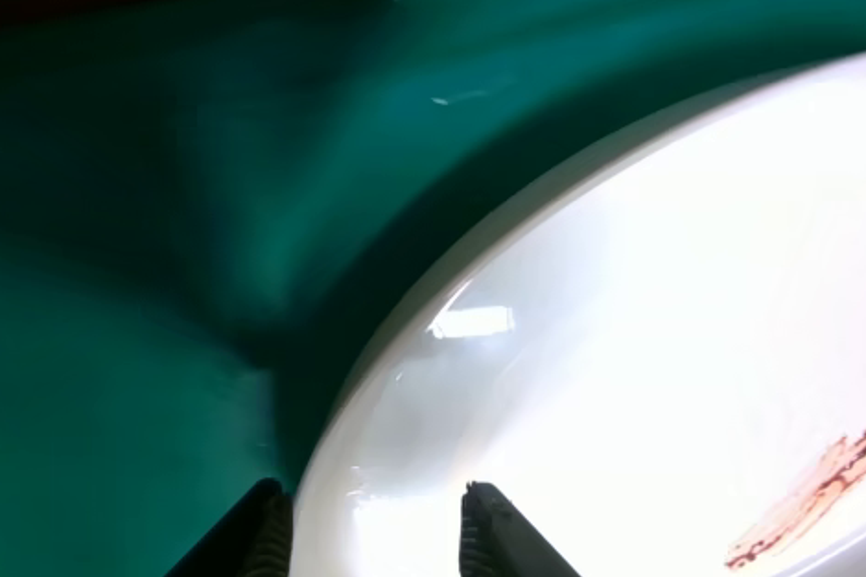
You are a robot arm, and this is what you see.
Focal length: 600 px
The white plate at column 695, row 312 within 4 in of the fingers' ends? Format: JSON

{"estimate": true}

